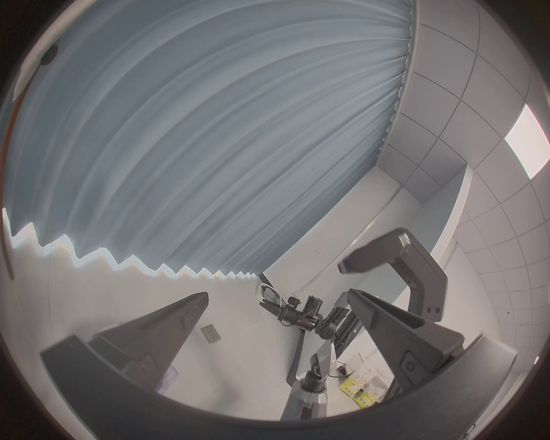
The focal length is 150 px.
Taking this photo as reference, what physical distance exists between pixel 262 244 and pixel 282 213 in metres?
0.388

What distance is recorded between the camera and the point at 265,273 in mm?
2161

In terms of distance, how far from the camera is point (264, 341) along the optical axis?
3.484 ft

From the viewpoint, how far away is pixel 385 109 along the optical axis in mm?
1087

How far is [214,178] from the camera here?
0.645 metres

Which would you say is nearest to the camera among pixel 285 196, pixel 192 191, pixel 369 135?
pixel 192 191

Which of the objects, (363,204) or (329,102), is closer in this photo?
(329,102)

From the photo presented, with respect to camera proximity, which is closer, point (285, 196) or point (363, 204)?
point (285, 196)

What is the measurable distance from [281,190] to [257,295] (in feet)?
4.231

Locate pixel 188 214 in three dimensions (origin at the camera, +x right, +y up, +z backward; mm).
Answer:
(-421, 26, -669)

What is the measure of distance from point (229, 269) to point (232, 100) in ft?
4.433

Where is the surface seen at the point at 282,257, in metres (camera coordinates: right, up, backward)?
(0.119, -0.548, -2.175)

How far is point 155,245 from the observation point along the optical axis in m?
0.651

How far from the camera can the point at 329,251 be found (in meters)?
2.048

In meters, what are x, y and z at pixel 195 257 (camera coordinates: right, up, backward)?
(-0.552, -0.263, -0.945)

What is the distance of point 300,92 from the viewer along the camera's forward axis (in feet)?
1.728

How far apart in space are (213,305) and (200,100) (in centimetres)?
124.1

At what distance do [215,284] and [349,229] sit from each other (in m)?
1.902

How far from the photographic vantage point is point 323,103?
0.670 meters

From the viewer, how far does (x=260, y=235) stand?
1.267 metres

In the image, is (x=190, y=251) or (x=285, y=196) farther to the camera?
(x=285, y=196)

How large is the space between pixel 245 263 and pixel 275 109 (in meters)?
1.426

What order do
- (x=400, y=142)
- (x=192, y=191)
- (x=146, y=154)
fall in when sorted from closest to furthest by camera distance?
(x=146, y=154) < (x=192, y=191) < (x=400, y=142)
